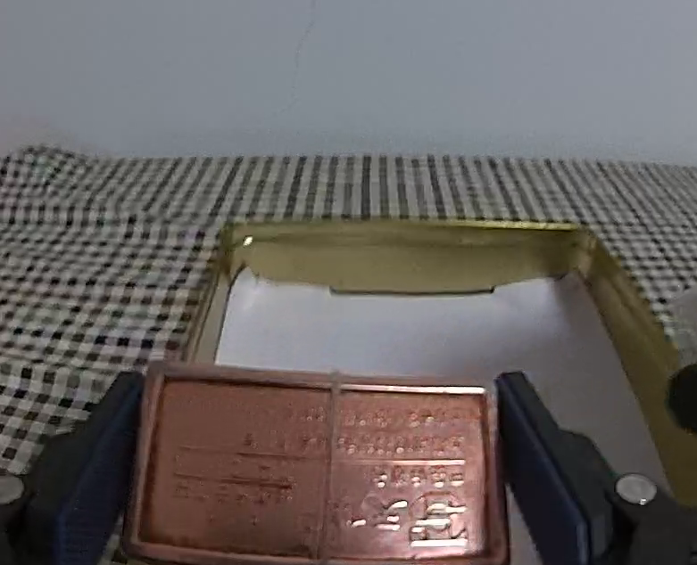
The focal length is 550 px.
Determine whether the surface at (52, 354) is located at a distance greater than 10 cm from the camera.
=> Yes
Determine whether the surface at (332, 310) is located at a distance greater than 38 cm from the camera.
=> No
Determine whether the surface at (342, 426) is located at a distance greater than 20 cm from the camera.
=> No
Determine whether the surface at (41, 119) is located at a distance greater than 90 cm from the camera.
=> No
Determine whether the surface at (16, 80) is located at a distance greater than 16 cm from the camera.
=> Yes
Determine whether the surface at (516, 38) is located at a distance greater than 70 cm from the camera.
=> No
